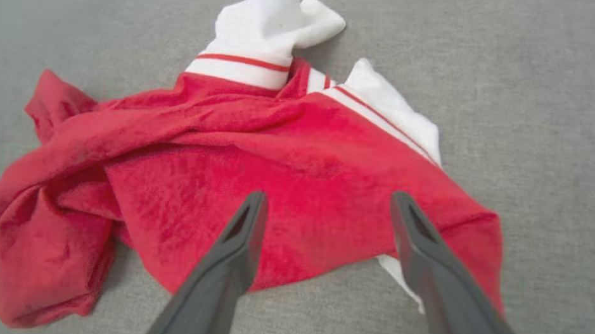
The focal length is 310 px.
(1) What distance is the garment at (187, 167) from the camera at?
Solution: About 17.8 centimetres.
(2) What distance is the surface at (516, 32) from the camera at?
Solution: About 20.9 centimetres.
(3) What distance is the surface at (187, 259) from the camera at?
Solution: About 17.0 centimetres.
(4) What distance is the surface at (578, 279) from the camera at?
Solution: About 13.4 centimetres.
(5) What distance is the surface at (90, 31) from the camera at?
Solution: About 33.0 centimetres.
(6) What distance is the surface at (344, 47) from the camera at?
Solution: About 23.5 centimetres.
